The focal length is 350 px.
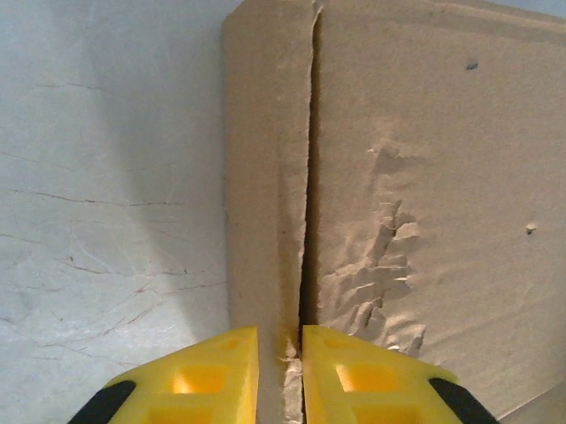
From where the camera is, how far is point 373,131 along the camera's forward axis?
95 millimetres

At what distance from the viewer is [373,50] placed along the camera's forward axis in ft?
0.288

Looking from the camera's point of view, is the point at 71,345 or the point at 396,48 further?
the point at 71,345

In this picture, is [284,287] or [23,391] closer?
[284,287]

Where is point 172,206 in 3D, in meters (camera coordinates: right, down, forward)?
(-0.037, -0.002, 0.121)

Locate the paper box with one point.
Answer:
(424, 176)

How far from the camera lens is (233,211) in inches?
4.70

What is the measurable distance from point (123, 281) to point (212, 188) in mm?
45

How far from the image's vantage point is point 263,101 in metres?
0.084

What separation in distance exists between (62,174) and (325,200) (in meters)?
0.079

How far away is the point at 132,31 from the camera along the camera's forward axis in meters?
0.103

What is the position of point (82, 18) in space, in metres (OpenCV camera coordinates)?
(-0.055, -0.055, 0.097)

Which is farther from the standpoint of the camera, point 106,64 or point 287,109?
point 106,64

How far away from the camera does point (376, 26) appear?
0.086 m

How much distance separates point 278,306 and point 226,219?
50mm

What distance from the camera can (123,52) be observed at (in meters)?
0.103

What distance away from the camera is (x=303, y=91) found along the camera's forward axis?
0.261ft

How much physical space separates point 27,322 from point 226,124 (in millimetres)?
90
